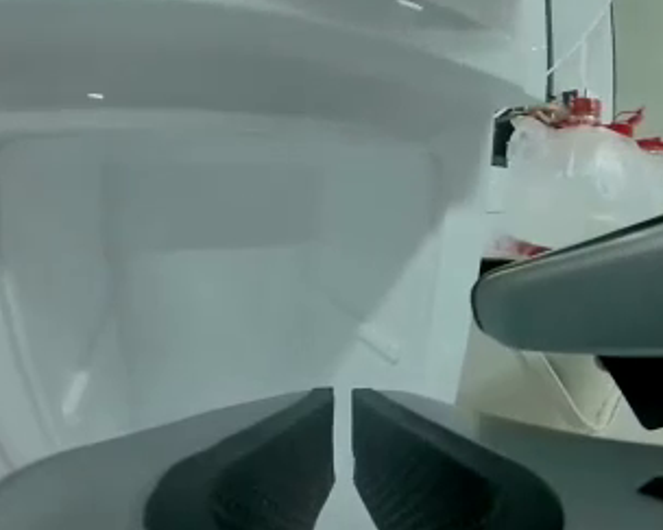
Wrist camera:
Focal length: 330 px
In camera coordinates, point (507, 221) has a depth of 55 centimetres.
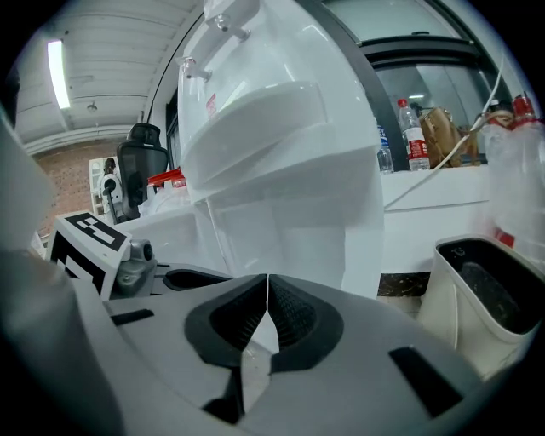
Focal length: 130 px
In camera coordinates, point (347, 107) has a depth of 6 centimetres.
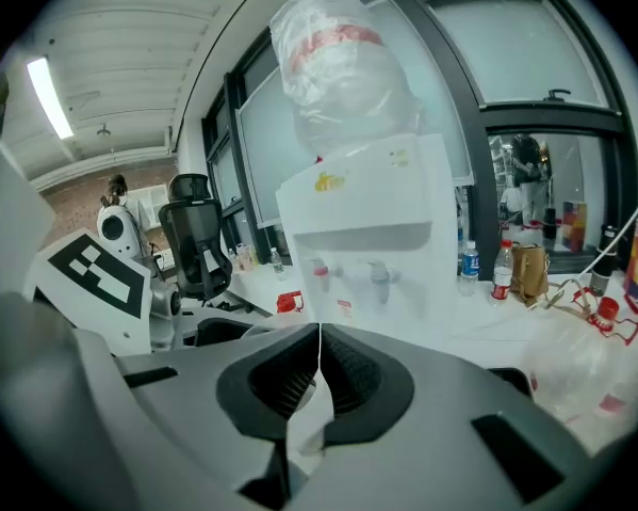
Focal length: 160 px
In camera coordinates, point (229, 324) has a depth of 14 centimetres.
